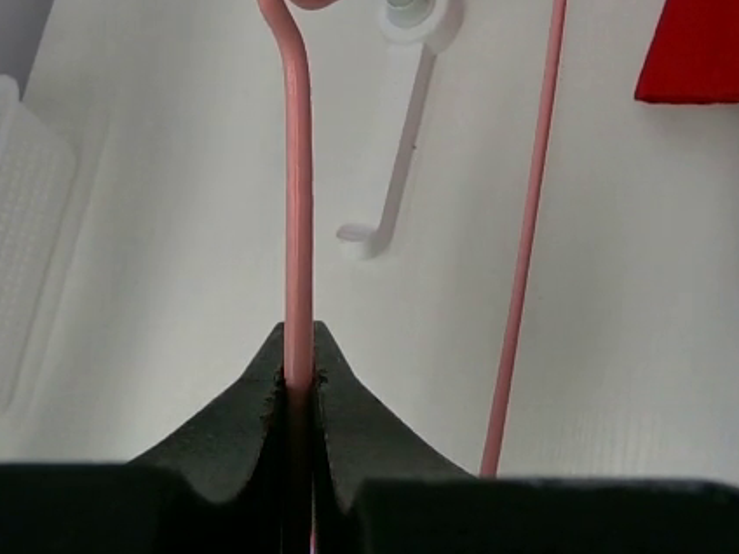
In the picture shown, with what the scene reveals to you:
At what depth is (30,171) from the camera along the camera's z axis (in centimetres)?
60.7

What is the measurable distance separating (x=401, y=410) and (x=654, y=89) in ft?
0.80

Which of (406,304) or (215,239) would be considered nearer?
(406,304)

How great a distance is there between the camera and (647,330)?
15.24 inches

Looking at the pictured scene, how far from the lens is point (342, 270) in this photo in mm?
490

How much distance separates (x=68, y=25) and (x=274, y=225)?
42.0 centimetres

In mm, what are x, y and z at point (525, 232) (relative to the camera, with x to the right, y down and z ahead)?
(96, -28, 432)

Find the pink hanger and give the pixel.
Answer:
[298,166]

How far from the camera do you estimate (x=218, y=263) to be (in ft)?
1.80

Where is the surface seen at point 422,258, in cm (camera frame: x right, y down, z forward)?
(3.5, -1.3, 46.2)

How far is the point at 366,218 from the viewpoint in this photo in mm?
469

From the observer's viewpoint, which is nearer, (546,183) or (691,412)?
(691,412)

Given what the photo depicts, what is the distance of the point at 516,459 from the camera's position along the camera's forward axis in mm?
405

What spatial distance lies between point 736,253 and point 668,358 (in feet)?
0.21

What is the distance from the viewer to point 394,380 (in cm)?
45.2

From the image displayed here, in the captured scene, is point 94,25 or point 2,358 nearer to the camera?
point 2,358

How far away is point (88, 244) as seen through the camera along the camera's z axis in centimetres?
63.5

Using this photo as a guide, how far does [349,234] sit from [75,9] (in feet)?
1.65
